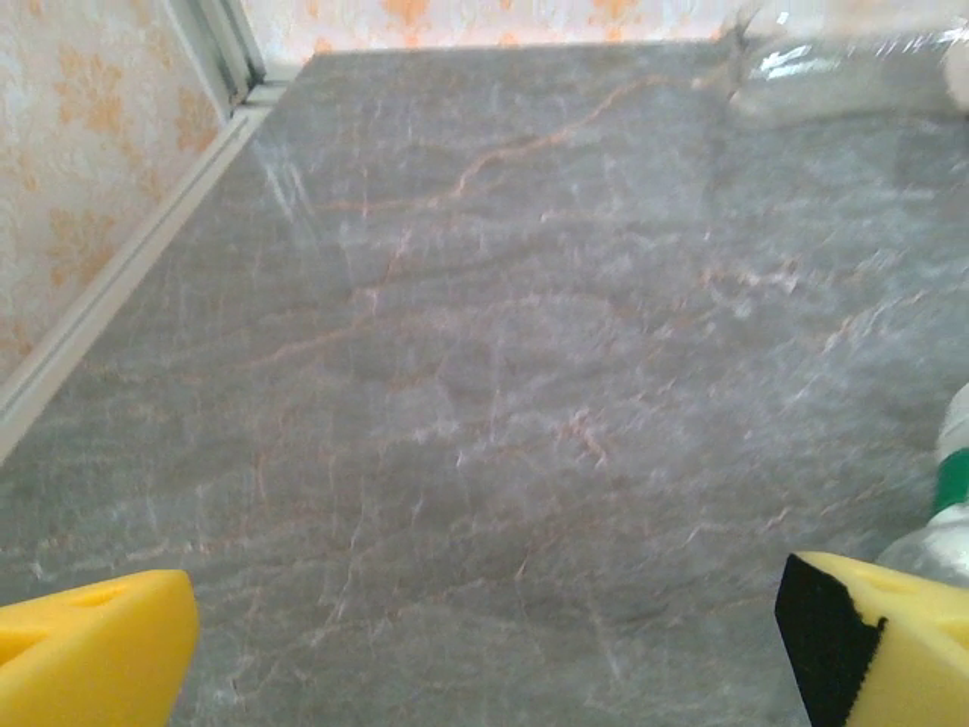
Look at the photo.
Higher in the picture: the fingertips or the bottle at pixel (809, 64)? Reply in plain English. In the picture, the bottle at pixel (809, 64) appears higher than the fingertips.
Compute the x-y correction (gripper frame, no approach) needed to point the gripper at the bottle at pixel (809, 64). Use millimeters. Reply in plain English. To line the gripper up with the bottle at pixel (809, 64) in its own frame, it should move 152 millimeters right and 78 millimeters up.
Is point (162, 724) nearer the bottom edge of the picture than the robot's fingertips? Yes.
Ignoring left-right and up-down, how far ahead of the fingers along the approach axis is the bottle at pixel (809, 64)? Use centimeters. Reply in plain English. The gripper's remaining advance to be level with the bottle at pixel (809, 64) is 24.6 centimeters.
